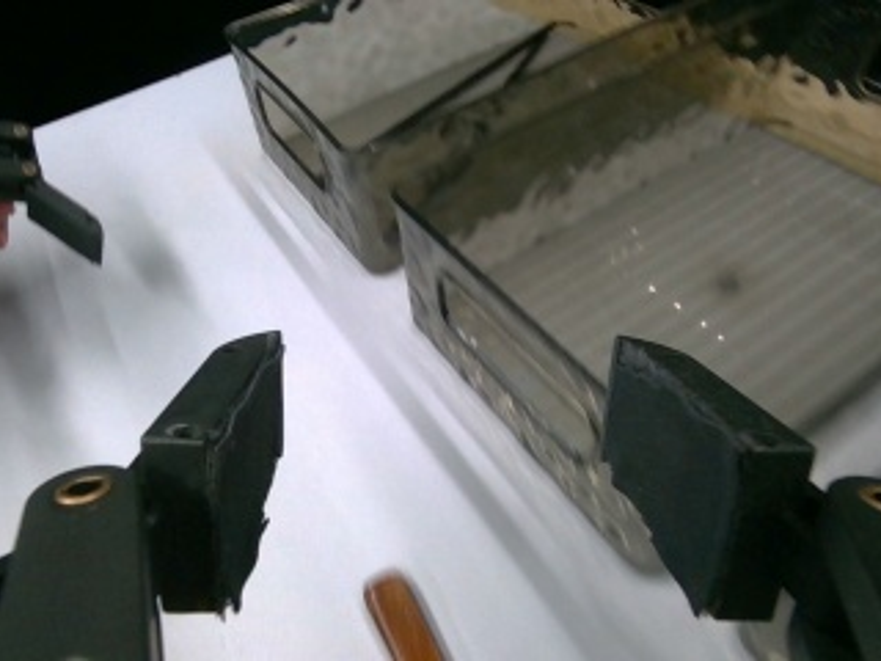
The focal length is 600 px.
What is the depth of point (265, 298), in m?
0.31
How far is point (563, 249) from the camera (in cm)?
29.9
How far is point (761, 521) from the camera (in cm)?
6.8
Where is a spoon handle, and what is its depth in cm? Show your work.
Pixel: (403, 618)
Opposite edges: (381, 631), (421, 612)
Apparent span = √((421 − 381)² + (631 − 612)²) = 44 px
Physical span ≈ 1.4 cm
Distance from the camera = focal length × physical span / apparent span = 600 × 1.4 / 44 = 19.1 cm
